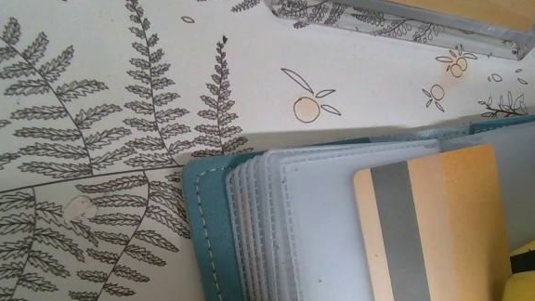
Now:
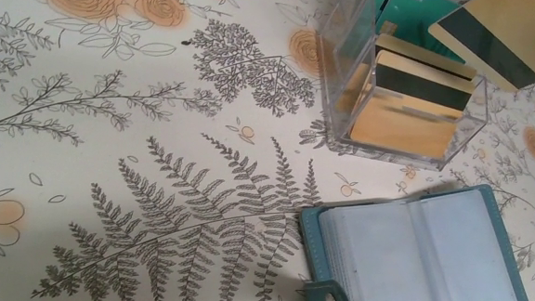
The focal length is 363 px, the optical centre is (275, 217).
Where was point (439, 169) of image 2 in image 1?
[519, 56]
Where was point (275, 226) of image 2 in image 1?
[119, 203]
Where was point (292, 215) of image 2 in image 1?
[165, 174]
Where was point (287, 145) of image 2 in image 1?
[162, 3]
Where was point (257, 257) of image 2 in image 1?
[70, 280]
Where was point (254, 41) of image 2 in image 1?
out of view
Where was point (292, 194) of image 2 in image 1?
[167, 125]
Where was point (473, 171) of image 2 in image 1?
out of view
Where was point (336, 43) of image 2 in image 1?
out of view
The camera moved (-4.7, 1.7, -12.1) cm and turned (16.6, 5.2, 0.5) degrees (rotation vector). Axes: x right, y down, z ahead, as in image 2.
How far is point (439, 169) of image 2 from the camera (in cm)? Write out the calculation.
Same point in image 1: (519, 56)
Lens distortion: small
With the camera's turn undone = (519, 56) rotated by (-16.6, -5.2, -0.5) degrees = (457, 174)
Parallax in x = 457 - 439 = 18 px
Pixels from centre = 457 - 275 = 182 px
Depth = (focal length × move right - pixels from centre × move ahead) / parallax = (363 × (-4.7) - 182 × (-12.1)) / 18 = (-1706.1 - (-2202.2)) / 18 = 496.1 / 18 = 27.6 cm
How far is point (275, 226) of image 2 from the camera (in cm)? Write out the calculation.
Same point in image 1: (119, 203)
Lens distortion: small
With the camera's turn undone = (119, 203) rotated by (-16.6, -5.2, -0.5) degrees = (72, 314)
Parallax in x = 72 - 275 = -203 px
Pixels from centre = 72 - 275 = -203 px
Depth = (focal length × move right - pixels from centre × move ahead) / parallax = (363 × (-4.7) - (-203) × (-12.1)) / (-203) = (-1706.1 - 2456.3) / (-203) = -4162.4 / (-203) = 20.5 cm
